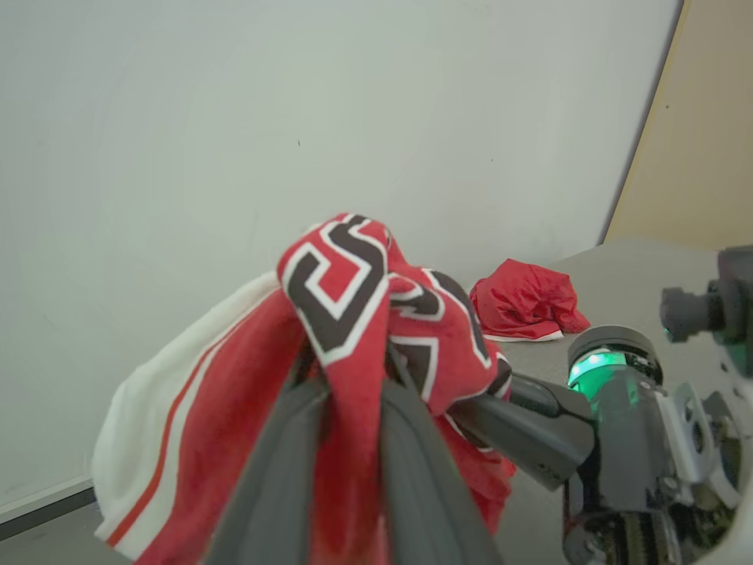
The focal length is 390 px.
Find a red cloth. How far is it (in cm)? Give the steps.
Position in the image: (522, 299)
Endpoints: (521, 262), (534, 339)
Span in the image = √((534 - 521)² + (339 - 262)²) = 78 px
Physical span ≈ 11.1 cm
Depth = focal length × physical span / span in the image = 390 × 11.1 / 78 = 55.5 cm
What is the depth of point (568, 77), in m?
1.023
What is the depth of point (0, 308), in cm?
48.3
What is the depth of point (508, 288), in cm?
55.3
